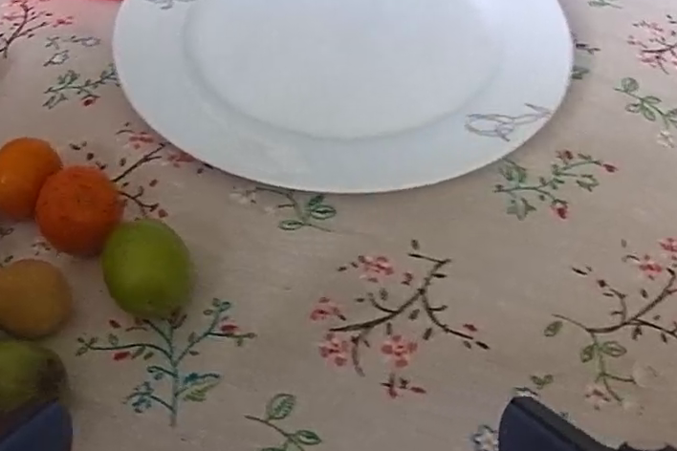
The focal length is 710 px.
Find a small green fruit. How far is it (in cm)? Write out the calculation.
Position in the image: (148, 268)
Opposite edges: (139, 221), (156, 319)
Apparent size = √((156 - 139)² + (319 - 221)²) = 99 px
True size ≈ 3.2 cm
Depth = focal length · true size / apparent size = 710 · 3.2 / 99 = 22.9 cm
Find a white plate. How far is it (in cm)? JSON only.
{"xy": [334, 44], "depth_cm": 31.1}
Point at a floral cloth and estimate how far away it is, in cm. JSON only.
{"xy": [658, 268], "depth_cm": 23.9}
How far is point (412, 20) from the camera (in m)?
0.318
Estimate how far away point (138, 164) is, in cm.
27.9
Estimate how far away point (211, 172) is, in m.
0.274
